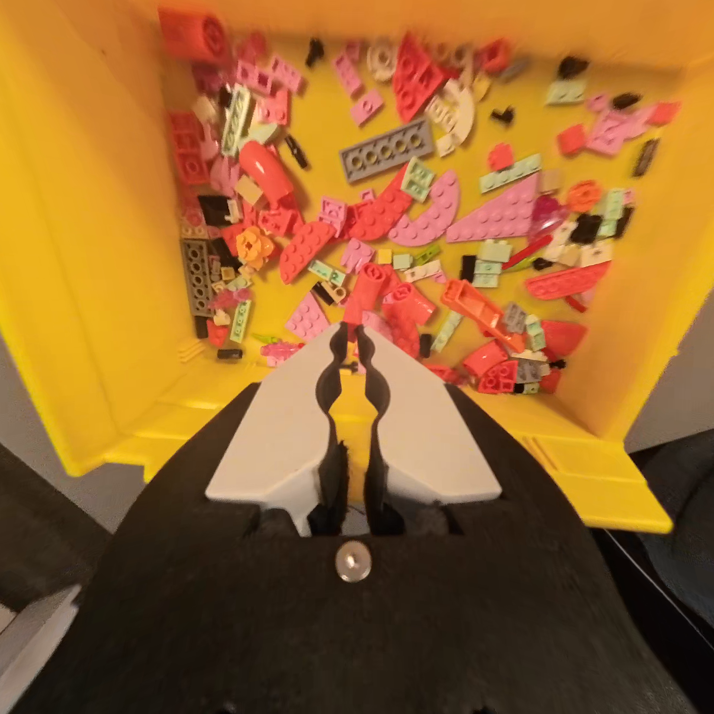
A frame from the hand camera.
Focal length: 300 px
distance from camera to pixel (669, 261): 149 mm
closest between pixel (10, 362) and pixel (661, 657): pixel (10, 362)
camera-to-pixel (32, 54) distance: 103 mm
nearest to cam (pixel (71, 482)|pixel (446, 125)): pixel (446, 125)
measured depth of pixel (652, 133): 155 mm
